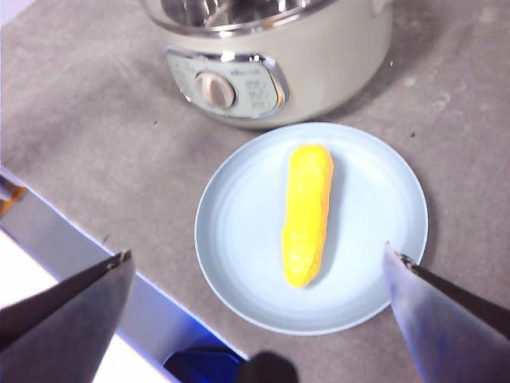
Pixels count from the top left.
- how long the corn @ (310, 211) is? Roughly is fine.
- Approximately 13 cm.
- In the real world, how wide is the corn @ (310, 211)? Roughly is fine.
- Approximately 4 cm.
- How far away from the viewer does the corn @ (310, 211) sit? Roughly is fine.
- Approximately 30 cm.
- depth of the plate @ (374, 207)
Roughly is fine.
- Approximately 32 cm.
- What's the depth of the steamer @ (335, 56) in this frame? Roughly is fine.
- Approximately 31 cm.
